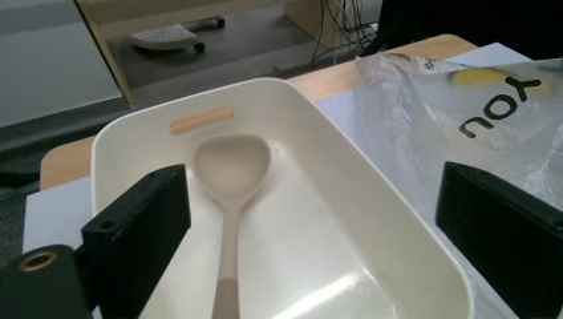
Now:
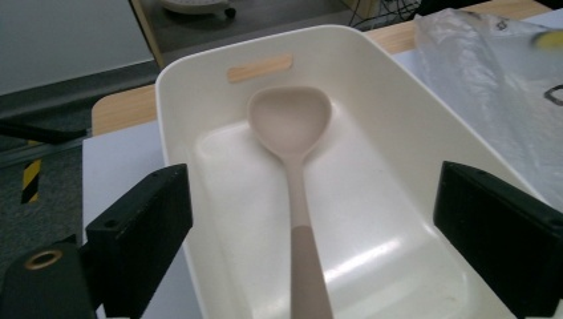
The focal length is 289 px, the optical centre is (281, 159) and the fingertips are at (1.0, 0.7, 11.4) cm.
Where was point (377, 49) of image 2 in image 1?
[306, 100]
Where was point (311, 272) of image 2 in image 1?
out of view
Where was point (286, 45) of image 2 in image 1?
[225, 98]
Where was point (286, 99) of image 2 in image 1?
[227, 146]
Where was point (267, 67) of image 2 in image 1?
[209, 117]
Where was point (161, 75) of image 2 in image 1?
[98, 135]
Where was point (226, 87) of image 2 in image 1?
[169, 138]
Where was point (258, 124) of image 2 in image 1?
[201, 172]
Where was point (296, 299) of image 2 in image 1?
out of view
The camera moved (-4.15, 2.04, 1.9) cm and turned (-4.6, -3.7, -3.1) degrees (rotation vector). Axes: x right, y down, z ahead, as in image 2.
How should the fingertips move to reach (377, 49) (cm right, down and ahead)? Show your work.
In image 1: (306, 100)
Lens distortion: small
Corrected for the turn = (306, 100) rotated by (4.6, 3.7, 3.1) degrees = (330, 77)
Shift in x = 330 - 377 = -47 px
Pixels from centre = 330 - 281 = 49 px
Depth = (focal length * move right - pixels from centre * move ahead) / shift = (289 * (-4.15) - 49 * 1.9) / (-47) = (-1199.35 - 93.1) / (-47) = -1292.45 / (-47) = 27.5 cm
Right of the camera = (x - centre x) * depth / focal length = (377 - 281) * 27.5 / 289 = 9.1 cm
Down from the camera = (y - centre y) * depth / focal length = (49 - 159) * 27.5 / 289 = -10.5 cm
Offset = (right, down, depth) - fingertips = (9.1, -10.5, 27.5) - (1.0, 0.7, 11.4) = (8.1, -11.2, 16.1) cm
Between the fingers? no
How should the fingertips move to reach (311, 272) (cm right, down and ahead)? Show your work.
In image 1: out of view, so can't triangulate
Depth by eye ≈ 15.7 cm
Right of the camera = (x - centre x) * depth / focal length = (311 - 281) * 15.7 / 289 = 1.6 cm
Down from the camera = (y - centre y) * depth / focal length = (272 - 159) * 15.7 / 289 = 6.1 cm
Offset = (right, down, depth) - fingertips = (1.6, 6.1, 15.7) - (1.0, 0.7, 11.4) = (0.6, 5.4, 4.3) cm
Between the fingers? no
